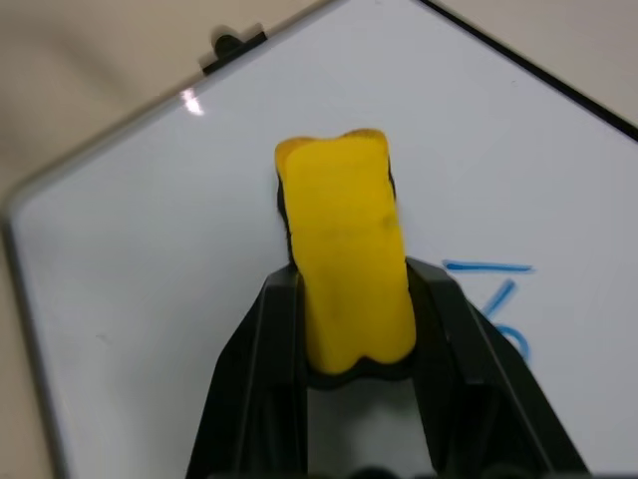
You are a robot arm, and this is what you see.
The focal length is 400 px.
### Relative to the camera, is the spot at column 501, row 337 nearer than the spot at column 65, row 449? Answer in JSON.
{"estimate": true}

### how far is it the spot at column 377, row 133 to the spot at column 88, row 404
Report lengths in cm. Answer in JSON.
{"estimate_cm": 11.2}

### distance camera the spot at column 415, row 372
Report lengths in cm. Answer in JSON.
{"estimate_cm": 8.5}

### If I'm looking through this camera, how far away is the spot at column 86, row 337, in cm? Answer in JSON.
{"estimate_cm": 11.9}

